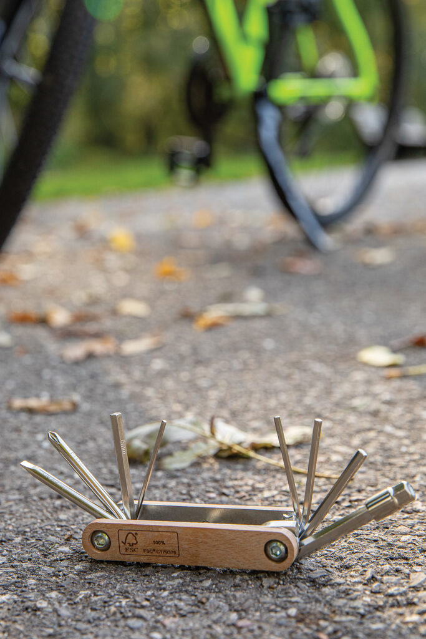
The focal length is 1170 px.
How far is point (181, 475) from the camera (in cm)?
59.9
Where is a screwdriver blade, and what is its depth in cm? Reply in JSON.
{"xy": [287, 468], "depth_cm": 49.0}
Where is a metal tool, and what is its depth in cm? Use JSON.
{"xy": [216, 521], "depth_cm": 50.1}
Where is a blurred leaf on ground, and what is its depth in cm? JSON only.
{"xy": [204, 440], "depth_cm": 63.5}
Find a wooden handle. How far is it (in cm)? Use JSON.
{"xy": [189, 543], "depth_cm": 48.9}
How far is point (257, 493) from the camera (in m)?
0.574
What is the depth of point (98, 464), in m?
0.617
